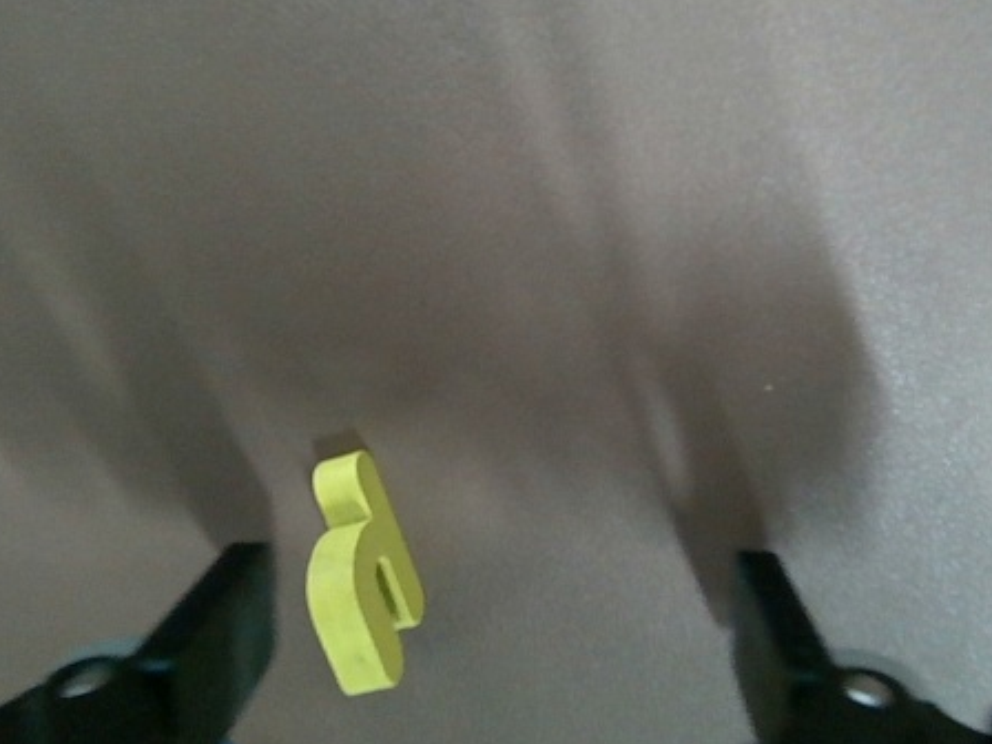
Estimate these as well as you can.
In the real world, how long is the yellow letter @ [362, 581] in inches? 1.5 inches
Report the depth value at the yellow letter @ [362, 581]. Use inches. 5.3 inches
